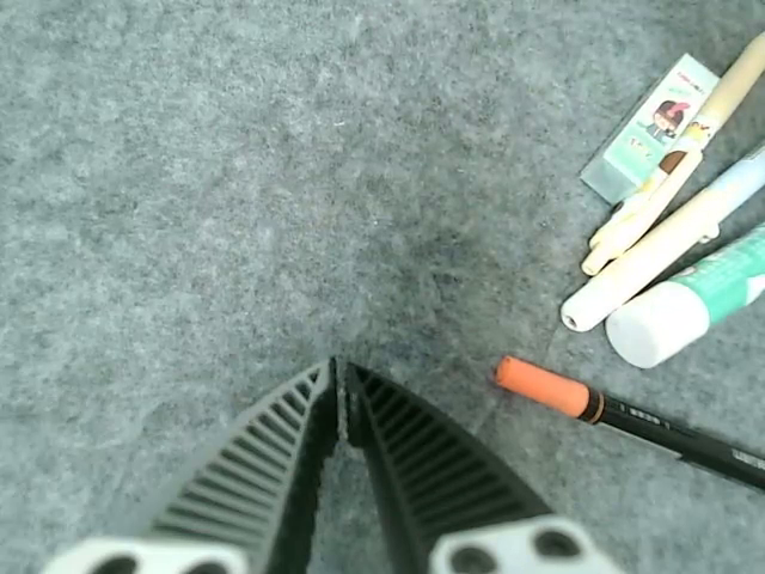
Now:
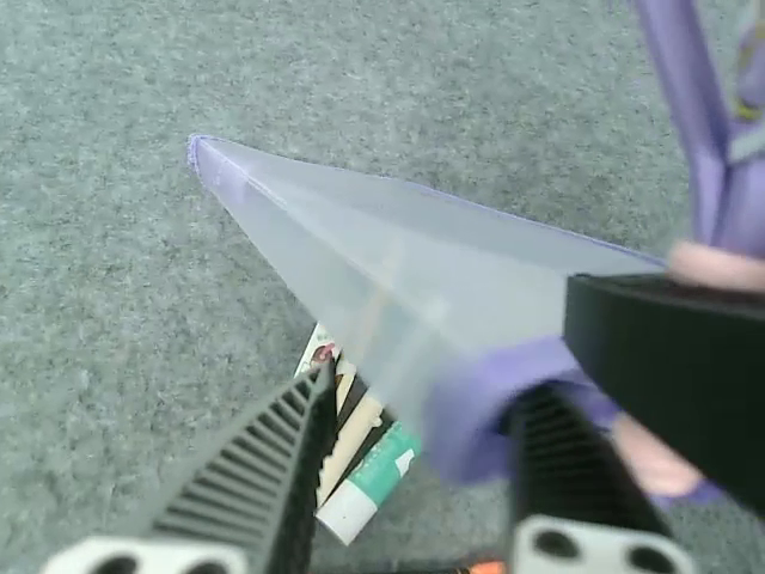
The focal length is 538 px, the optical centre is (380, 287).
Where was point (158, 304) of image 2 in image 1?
out of view
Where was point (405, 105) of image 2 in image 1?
out of view
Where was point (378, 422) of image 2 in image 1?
[713, 232]
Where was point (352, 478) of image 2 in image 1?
[679, 281]
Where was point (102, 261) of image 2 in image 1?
out of view
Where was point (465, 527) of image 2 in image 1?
out of view
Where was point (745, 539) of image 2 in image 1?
out of view
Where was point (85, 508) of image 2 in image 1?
[317, 183]
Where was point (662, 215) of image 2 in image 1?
out of view
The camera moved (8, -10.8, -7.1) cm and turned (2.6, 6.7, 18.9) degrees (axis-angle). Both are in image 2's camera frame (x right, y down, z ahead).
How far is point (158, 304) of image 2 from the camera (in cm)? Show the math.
In image 1: out of view, so can't triangulate
Depth ≈ 27.0 cm
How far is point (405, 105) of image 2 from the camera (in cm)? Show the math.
In image 1: out of view, so can't triangulate
Depth ≈ 35.2 cm
